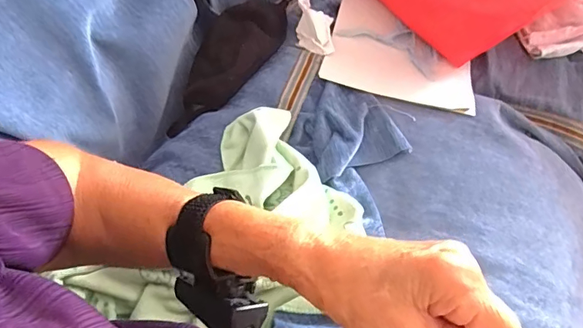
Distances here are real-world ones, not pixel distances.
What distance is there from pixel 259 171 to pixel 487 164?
0.258 meters

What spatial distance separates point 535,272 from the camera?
1.509 ft

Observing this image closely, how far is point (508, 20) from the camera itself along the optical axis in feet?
1.712

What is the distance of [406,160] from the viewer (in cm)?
49.6

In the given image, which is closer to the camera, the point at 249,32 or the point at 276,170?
the point at 276,170

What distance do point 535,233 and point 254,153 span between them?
0.314m

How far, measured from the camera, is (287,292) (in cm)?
43.2

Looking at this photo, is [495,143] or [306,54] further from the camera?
[306,54]

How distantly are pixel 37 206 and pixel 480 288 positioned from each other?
250 millimetres

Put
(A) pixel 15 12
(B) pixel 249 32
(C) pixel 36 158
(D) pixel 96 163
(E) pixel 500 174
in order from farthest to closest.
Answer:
(B) pixel 249 32 > (E) pixel 500 174 > (A) pixel 15 12 > (D) pixel 96 163 > (C) pixel 36 158

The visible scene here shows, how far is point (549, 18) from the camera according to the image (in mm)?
613

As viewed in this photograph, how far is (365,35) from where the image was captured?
599 mm

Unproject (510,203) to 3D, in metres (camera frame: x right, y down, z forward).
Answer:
(0.238, 0.043, 0.482)

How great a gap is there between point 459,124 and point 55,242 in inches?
16.90

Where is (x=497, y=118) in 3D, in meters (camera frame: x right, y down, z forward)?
(0.250, -0.055, 0.535)

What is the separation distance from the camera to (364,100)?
1.740ft

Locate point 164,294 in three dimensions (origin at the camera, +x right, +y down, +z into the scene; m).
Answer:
(-0.122, 0.125, 0.434)

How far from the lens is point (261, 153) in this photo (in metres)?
0.468

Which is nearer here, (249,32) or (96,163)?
(96,163)

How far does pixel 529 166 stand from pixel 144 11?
19.20 inches

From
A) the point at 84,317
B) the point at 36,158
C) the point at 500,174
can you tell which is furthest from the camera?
the point at 500,174

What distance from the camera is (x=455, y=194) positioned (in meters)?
0.480

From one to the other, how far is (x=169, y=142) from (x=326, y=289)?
360 mm
